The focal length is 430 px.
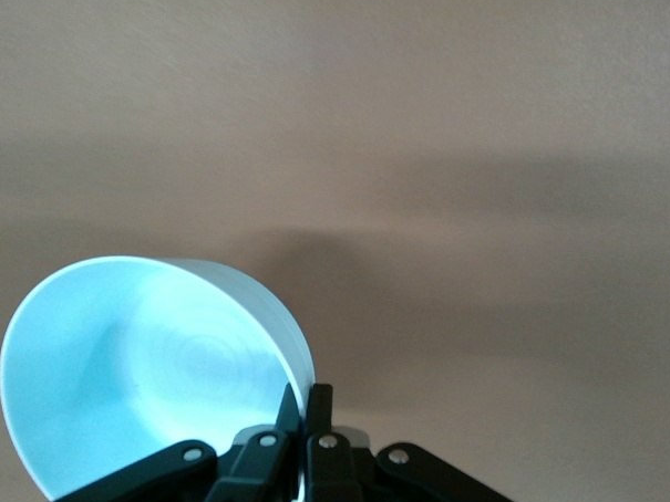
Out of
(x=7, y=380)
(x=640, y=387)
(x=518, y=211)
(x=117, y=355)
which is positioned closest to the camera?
(x=7, y=380)

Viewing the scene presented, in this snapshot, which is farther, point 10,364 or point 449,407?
point 449,407

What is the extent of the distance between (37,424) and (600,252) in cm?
28.0

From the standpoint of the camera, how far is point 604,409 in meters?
0.27

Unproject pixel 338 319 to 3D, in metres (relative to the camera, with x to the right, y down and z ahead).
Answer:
(0.002, 0.041, 0.259)

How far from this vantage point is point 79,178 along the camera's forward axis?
24.2 centimetres

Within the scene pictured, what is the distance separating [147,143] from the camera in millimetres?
234

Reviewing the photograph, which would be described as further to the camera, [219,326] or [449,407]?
[449,407]

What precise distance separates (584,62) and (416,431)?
23.6cm

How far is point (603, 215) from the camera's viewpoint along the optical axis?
0.23 meters

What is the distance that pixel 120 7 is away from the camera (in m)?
0.21

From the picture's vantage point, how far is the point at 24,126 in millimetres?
235

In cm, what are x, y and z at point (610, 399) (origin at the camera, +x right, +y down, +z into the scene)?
(17.5, 9.4, 26.7)

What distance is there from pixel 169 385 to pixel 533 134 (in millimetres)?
217

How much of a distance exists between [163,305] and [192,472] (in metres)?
0.10

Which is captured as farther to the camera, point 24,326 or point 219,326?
point 219,326

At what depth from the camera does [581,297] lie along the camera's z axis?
247 mm

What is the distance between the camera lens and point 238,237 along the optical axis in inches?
9.74

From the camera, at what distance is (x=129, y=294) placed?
0.18 metres

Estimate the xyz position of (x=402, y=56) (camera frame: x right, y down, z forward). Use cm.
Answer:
(3.4, -9.7, 21.3)

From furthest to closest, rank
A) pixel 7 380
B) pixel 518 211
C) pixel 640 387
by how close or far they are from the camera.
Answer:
pixel 640 387 → pixel 518 211 → pixel 7 380

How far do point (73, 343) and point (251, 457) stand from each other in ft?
0.34

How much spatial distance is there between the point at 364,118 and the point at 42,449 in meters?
0.20
